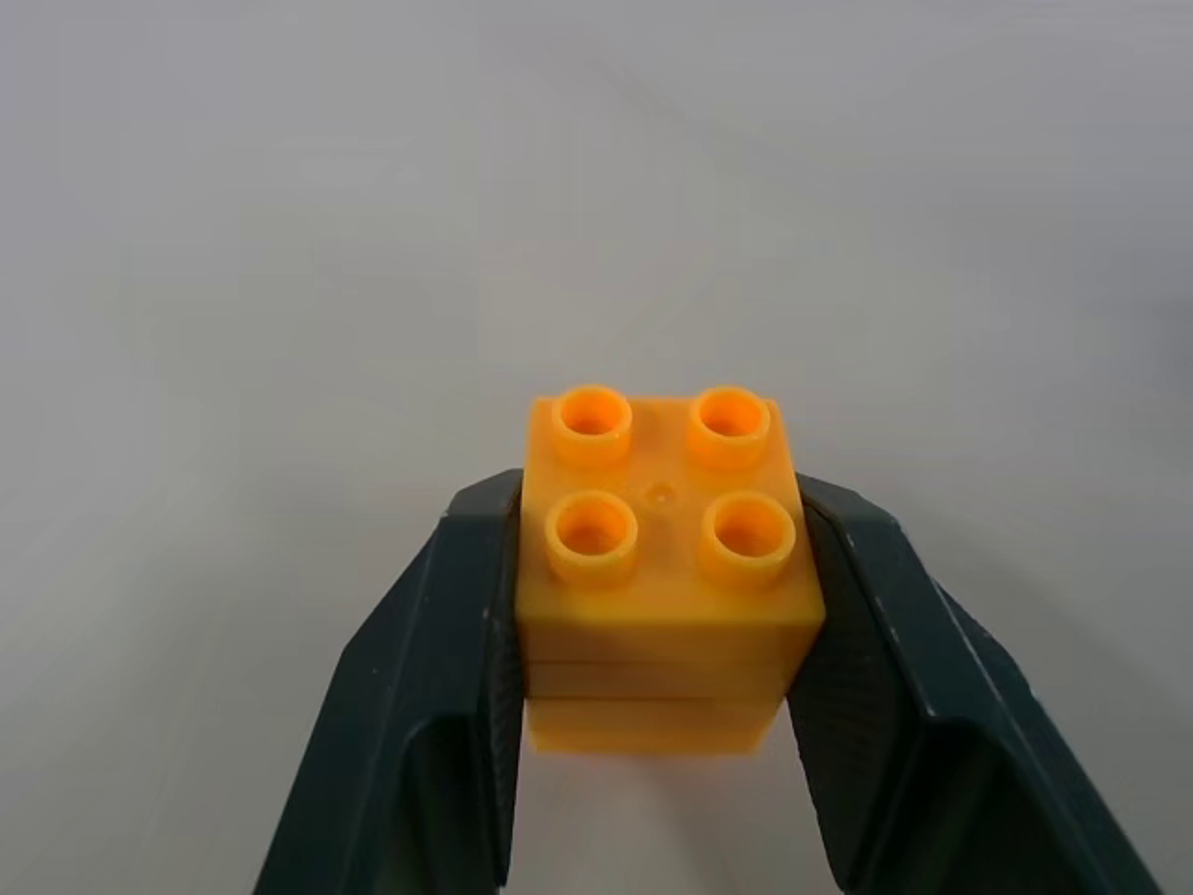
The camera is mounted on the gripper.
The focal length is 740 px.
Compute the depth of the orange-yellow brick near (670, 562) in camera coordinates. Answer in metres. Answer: 0.077 metres.
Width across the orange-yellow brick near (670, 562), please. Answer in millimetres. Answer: 31 millimetres.
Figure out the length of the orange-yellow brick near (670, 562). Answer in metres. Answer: 0.046 metres.
